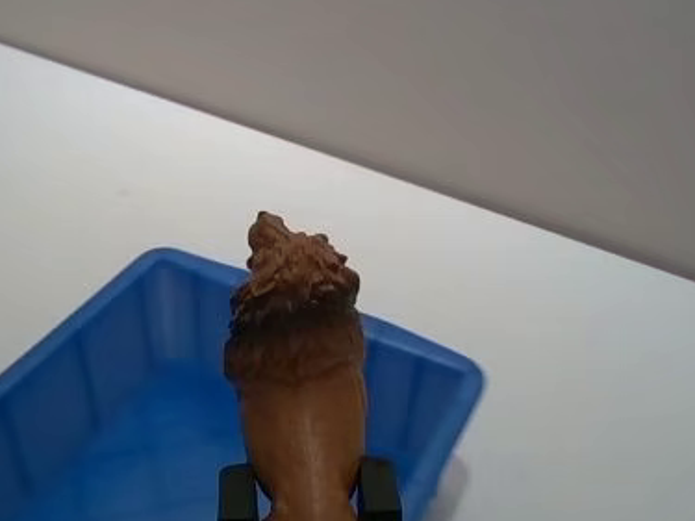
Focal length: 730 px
* **depth at the spot at pixel column 525, row 280:** 49 cm
* **depth at the spot at pixel column 538, row 279:** 50 cm
* **depth at the spot at pixel column 427, row 221:** 54 cm
* **depth at the spot at pixel column 358, row 32:** 55 cm
* **depth at the spot at pixel column 225, row 49:** 62 cm
* **depth at the spot at pixel column 343, row 75:** 58 cm
* **camera range to the spot at pixel column 299, row 377:** 16 cm
* **measured distance the spot at pixel column 358, row 32 to the spot at pixel column 525, row 280:** 22 cm
